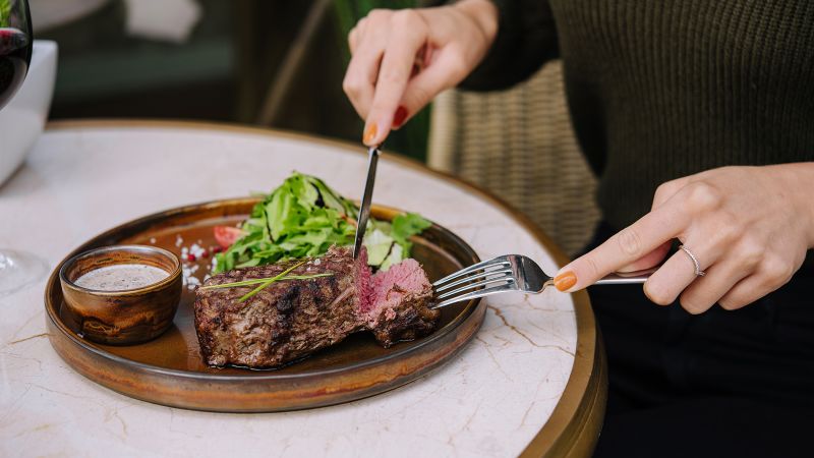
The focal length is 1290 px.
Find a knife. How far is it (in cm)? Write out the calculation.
Location: (365, 201)
Endpoints: (354, 259), (375, 147)
Apparent span = √((375 - 354)² + (259 - 147)²) = 114 px
Physical span ≈ 8.0 cm
Depth = focal length · physical span / apparent span = 1290 · 8.0 / 114 = 90.5 cm
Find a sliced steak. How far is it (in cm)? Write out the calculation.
Location: (310, 308)
Endpoints: (196, 325), (430, 292)
Apparent span = √((430 - 196)² + (325 - 292)²) = 236 px
Physical span ≈ 14.3 cm
Depth = focal length · physical span / apparent span = 1290 · 14.3 / 236 = 78.2 cm
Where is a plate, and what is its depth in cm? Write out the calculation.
Location: (255, 388)
Endpoints: (48, 330), (475, 330)
Apparent span = 475 - 48 = 427 px
Physical span ≈ 25.2 cm
Depth = focal length · physical span / apparent span = 1290 · 25.2 / 427 = 76.1 cm
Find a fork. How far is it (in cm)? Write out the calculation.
Location: (510, 279)
Endpoints: (432, 285), (658, 267)
Apparent span = √((658 - 432)² + (285 - 267)²) = 227 px
Physical span ≈ 14.3 cm
Depth = focal length · physical span / apparent span = 1290 · 14.3 / 227 = 81.3 cm
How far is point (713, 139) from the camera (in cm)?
104.6
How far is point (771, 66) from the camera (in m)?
0.975
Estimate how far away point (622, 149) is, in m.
1.122
